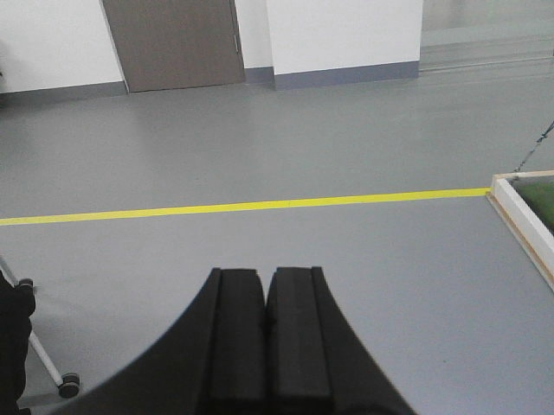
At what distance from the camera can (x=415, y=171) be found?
1.836 metres

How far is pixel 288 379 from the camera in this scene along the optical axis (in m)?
0.090

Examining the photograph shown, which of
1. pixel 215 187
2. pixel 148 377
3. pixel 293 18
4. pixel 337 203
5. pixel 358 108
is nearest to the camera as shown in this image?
pixel 148 377

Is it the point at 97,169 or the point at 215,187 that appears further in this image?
the point at 97,169

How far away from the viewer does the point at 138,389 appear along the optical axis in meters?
0.083

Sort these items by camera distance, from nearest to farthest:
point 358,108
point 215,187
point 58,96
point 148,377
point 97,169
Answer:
point 148,377, point 215,187, point 97,169, point 358,108, point 58,96

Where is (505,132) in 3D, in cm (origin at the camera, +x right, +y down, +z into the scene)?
(112.0, -26.2, 203.4)

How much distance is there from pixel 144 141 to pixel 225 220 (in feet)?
3.408

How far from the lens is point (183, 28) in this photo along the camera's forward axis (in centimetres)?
302.5

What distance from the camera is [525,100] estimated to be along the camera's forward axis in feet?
7.557

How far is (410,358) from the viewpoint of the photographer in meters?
1.079

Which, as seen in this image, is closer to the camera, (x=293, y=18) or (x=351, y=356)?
(x=351, y=356)

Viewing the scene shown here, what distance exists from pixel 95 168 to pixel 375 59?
72.29 inches

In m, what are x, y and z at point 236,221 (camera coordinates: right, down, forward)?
(-0.119, 0.132, 1.677)

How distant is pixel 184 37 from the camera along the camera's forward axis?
3.057 m

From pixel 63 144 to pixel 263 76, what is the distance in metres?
1.430

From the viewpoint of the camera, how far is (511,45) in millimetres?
2816

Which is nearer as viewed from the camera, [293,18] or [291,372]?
[291,372]

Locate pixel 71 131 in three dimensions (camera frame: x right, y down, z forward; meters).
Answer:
(-1.249, -0.361, 2.756)

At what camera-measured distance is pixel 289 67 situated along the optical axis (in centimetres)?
285.7

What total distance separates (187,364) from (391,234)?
4.866ft

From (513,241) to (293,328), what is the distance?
1.517 metres

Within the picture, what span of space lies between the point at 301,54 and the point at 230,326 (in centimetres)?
286.1
